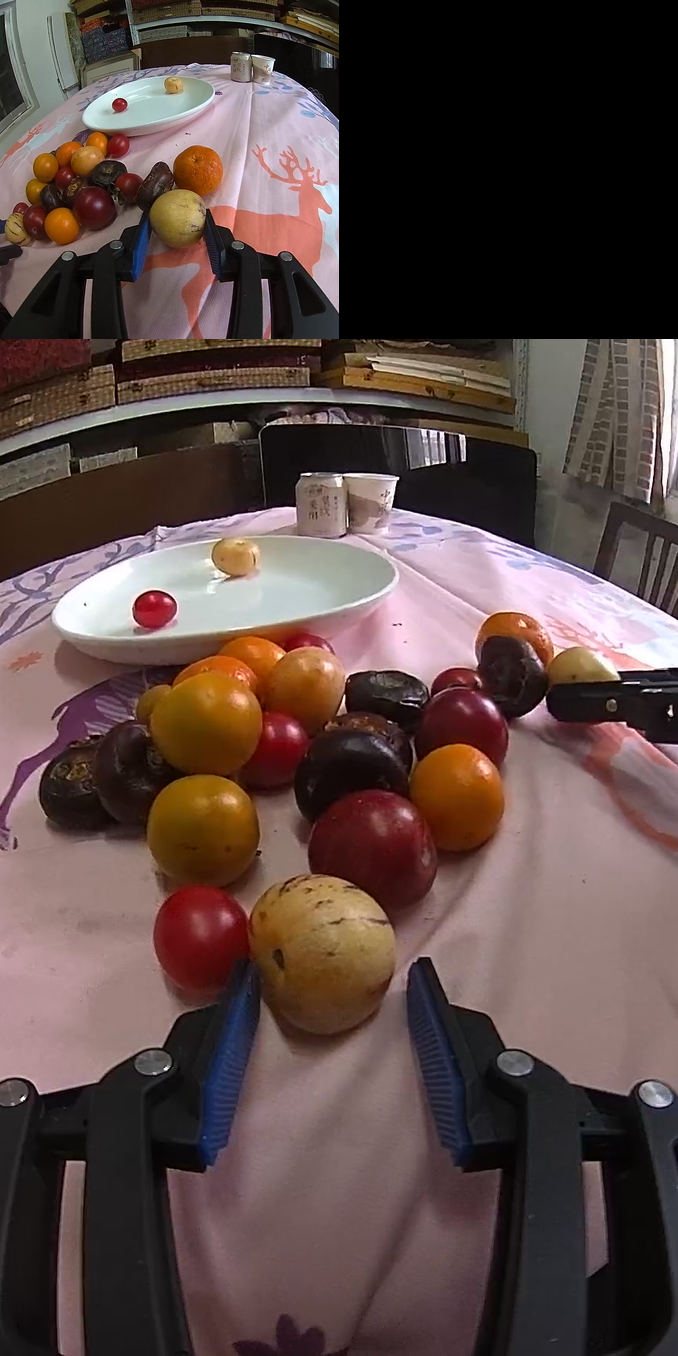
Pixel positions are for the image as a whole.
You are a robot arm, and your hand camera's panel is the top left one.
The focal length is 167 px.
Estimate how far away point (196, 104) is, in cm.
28.5
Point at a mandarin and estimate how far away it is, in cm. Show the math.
Pixel: (197, 170)
Endpoints: (174, 161), (222, 178)
Size in pixels = sqrt((222 - 174)**2 + (178 - 161)**2) = 51 px
Actual size ~ 4.6 cm
Distance from the camera = focal length * actual size / size in pixels = 167 * 4.6 / 51 = 15.1 cm
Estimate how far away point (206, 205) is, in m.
0.148
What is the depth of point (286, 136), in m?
0.203
